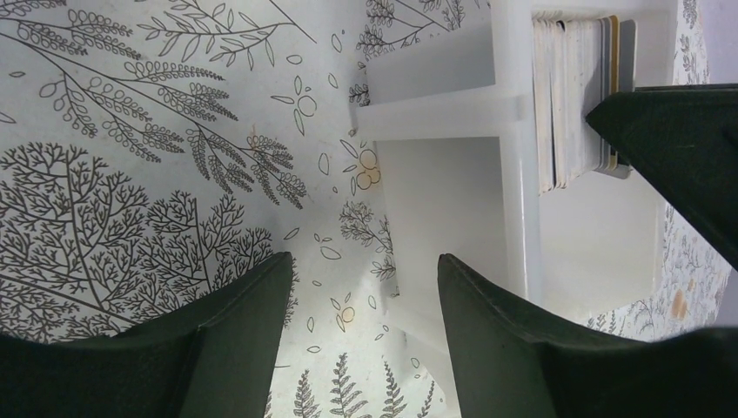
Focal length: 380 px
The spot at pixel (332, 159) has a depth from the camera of 0.157 metres.
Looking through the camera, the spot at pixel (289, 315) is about 0.155 metres away.
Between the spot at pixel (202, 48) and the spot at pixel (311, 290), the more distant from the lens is the spot at pixel (311, 290).
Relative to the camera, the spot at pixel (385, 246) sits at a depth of 0.181 metres.
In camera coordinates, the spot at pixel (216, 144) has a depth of 0.129 metres.
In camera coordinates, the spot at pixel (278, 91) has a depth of 0.140 metres.
